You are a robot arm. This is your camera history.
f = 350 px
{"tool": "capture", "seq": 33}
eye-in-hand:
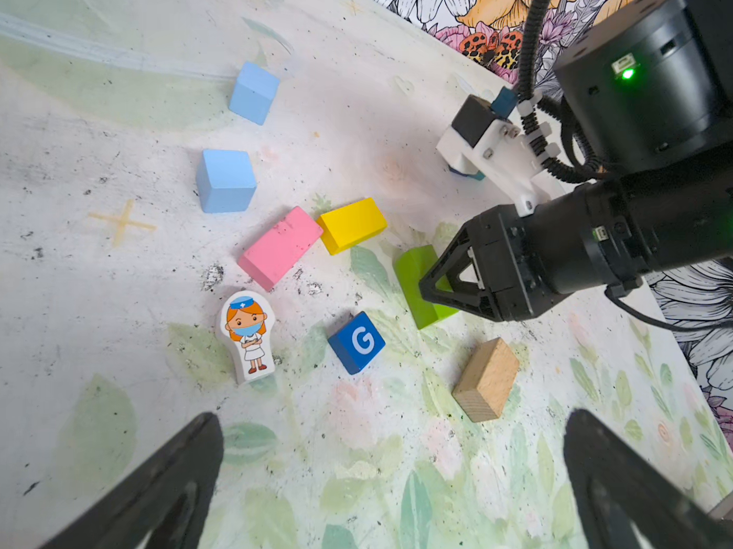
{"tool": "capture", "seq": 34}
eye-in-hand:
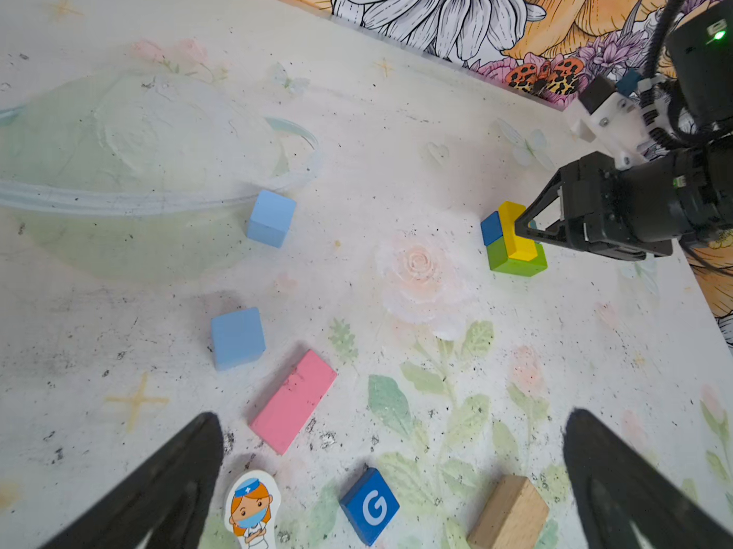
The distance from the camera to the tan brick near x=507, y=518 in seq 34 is 26 cm.
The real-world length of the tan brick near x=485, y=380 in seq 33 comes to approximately 7 cm.
